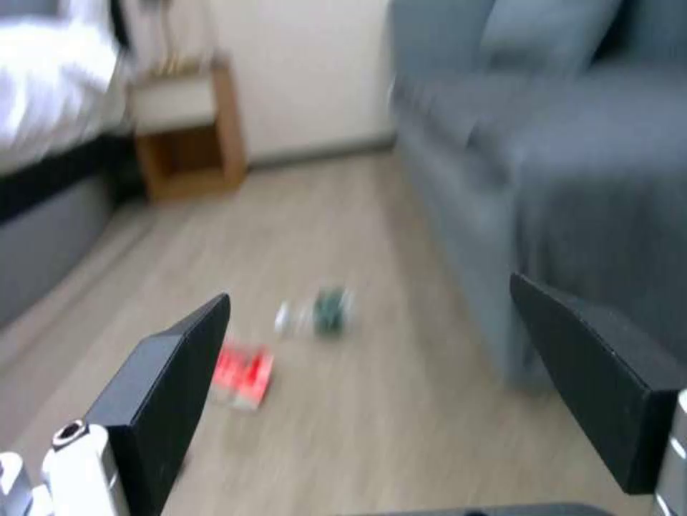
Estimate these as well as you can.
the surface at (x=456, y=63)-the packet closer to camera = The packet.
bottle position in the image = (x=319, y=312)
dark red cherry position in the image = No dark red cherry in view.
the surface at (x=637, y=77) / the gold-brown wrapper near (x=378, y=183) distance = Gold-brown wrapper not visible.
